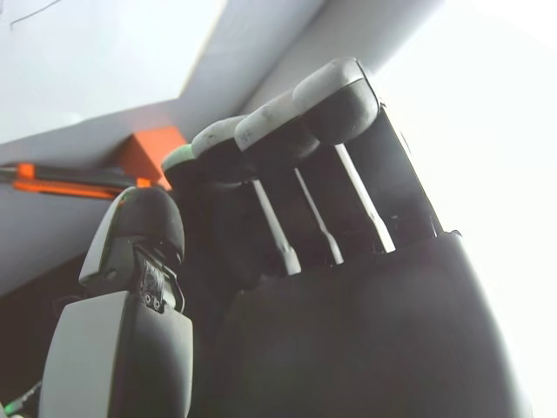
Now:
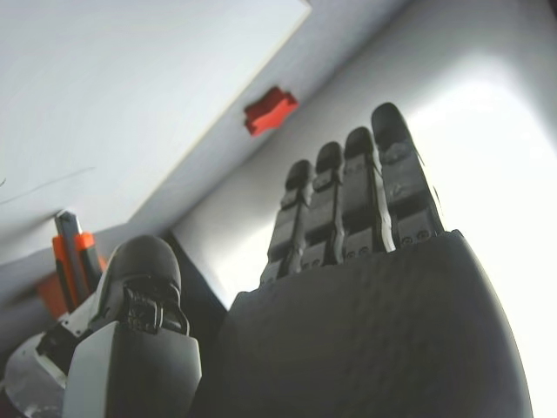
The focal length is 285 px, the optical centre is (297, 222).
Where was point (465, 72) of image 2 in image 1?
out of view
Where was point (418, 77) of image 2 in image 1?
out of view
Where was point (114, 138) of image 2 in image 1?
out of view
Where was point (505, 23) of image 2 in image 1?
out of view
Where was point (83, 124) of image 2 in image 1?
out of view
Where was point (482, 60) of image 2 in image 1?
out of view
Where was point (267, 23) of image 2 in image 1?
out of view
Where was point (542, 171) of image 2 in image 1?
out of view
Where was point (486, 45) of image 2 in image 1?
out of view
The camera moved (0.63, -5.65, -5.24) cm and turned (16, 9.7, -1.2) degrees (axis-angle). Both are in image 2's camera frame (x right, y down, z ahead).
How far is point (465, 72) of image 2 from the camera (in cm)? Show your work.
Match in image 1: out of view, so can't triangulate
Estimated depth ≈ 32.2 cm
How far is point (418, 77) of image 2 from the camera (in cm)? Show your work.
Match in image 1: out of view, so can't triangulate
Estimated depth ≈ 33.4 cm
